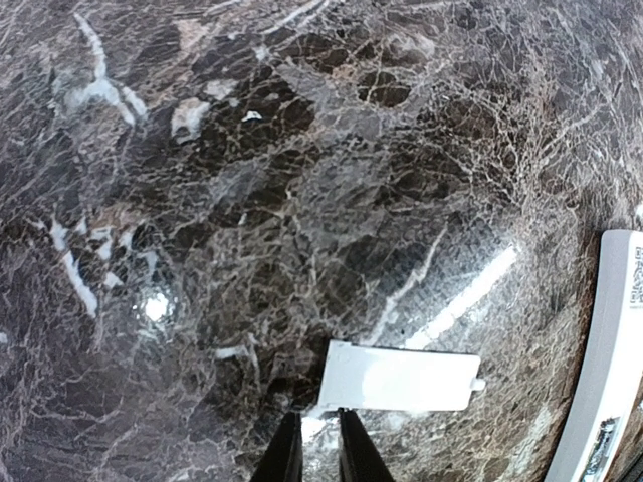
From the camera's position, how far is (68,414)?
0.11 meters

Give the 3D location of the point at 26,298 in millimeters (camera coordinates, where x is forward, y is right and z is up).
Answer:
(105, -116, -23)

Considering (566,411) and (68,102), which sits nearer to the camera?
(68,102)

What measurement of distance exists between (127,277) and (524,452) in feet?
0.63

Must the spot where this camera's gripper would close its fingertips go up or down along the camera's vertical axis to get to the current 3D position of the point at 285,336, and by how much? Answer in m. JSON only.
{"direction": "up", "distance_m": 0.022}

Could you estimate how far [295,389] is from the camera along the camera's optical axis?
115 mm

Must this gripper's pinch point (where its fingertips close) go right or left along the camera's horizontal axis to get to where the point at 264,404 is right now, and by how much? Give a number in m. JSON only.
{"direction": "left", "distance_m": 0.020}

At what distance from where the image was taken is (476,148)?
11.8 cm

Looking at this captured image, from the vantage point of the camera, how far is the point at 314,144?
0.11 metres

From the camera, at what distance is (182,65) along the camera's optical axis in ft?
0.36

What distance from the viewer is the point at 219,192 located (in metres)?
0.11

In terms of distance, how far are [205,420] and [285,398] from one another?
0.105 feet

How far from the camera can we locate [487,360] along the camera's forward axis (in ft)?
0.40

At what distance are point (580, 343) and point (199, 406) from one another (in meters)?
0.17

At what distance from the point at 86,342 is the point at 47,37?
13.3 centimetres

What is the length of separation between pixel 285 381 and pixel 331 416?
2.2 centimetres

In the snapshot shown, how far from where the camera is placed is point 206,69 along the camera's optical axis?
10.9cm

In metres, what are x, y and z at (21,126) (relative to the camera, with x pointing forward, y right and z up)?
(0.103, -0.122, 0.049)

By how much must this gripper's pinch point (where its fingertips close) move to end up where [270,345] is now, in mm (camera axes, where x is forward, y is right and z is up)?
(22, -17, 19)

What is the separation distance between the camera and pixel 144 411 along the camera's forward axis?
0.363ft

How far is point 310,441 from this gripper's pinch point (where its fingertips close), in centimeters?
3.2

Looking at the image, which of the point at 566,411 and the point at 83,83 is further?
the point at 566,411

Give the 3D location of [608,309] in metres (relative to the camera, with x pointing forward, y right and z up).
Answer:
(0.113, 0.132, -0.030)

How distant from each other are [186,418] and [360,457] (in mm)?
76
